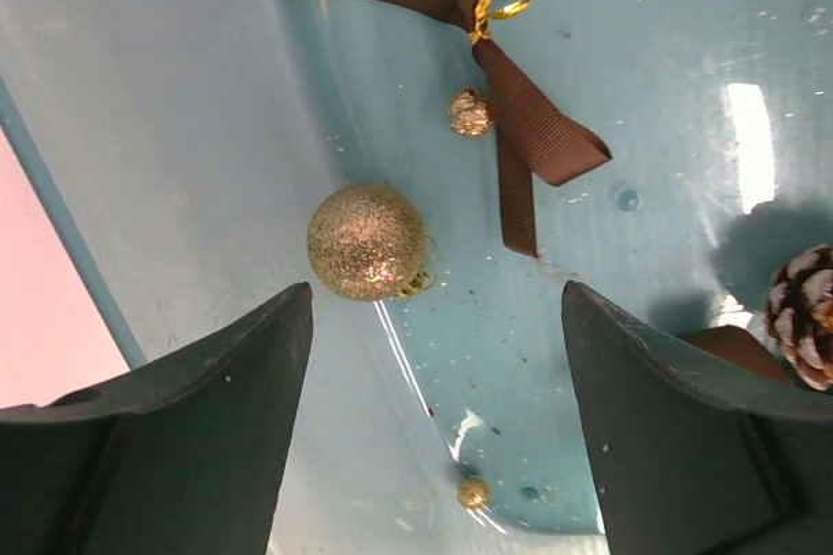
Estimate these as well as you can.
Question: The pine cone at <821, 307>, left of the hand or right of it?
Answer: That's right.

